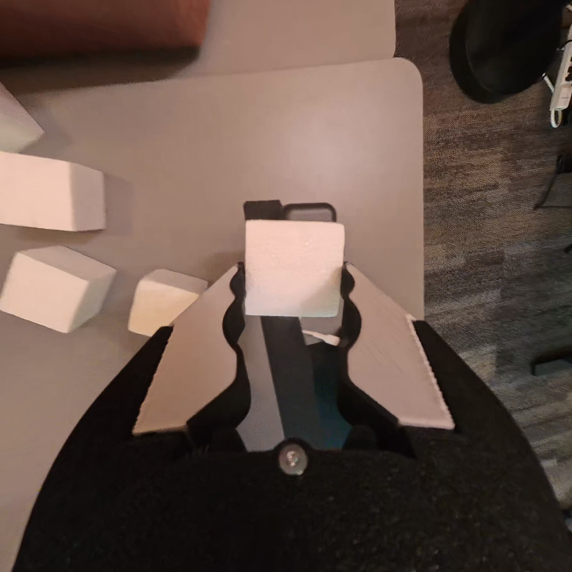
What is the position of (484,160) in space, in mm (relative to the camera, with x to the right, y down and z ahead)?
(826, -518, 1072)

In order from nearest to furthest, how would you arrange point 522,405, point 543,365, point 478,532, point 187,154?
point 478,532, point 187,154, point 543,365, point 522,405

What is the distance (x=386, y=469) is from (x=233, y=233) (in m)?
0.242

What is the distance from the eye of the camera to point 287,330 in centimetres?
29.6

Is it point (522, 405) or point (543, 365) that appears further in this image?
point (522, 405)

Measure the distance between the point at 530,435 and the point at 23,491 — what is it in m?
2.261

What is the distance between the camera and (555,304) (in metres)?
1.298

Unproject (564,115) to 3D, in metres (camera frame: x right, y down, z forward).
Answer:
(1.141, -0.694, 1.050)

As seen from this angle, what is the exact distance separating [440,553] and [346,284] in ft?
0.313

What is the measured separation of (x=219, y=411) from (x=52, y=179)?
0.221 meters

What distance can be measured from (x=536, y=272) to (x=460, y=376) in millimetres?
1657

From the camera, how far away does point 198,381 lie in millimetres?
72

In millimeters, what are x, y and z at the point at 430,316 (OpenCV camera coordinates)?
(692, 150, 1224)

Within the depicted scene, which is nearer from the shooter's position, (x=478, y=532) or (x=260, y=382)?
(x=478, y=532)

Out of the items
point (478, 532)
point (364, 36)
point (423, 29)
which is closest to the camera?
point (478, 532)

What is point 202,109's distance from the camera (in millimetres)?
235

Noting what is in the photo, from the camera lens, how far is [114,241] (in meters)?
0.252

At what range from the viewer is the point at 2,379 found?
269 millimetres

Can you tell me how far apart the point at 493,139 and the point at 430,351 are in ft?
4.611

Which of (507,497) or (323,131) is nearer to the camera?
(507,497)

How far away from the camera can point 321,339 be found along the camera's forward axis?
0.292 m

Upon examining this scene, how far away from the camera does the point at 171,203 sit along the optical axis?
9.85 inches

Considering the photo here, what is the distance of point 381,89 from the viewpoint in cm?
24.9
